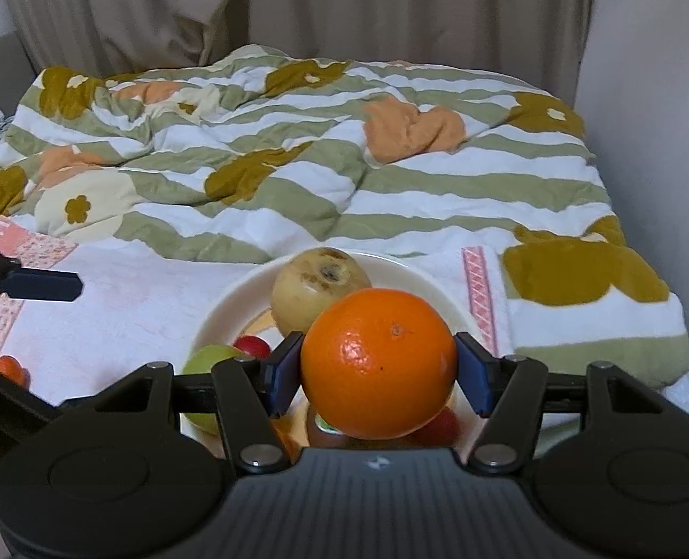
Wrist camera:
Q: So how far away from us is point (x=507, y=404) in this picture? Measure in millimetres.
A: 74
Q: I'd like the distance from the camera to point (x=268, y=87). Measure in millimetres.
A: 970
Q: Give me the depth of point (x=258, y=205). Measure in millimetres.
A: 613
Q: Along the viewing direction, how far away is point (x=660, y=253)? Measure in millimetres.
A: 639
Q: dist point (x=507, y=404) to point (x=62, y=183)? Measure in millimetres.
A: 964
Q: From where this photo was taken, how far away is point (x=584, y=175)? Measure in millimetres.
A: 645
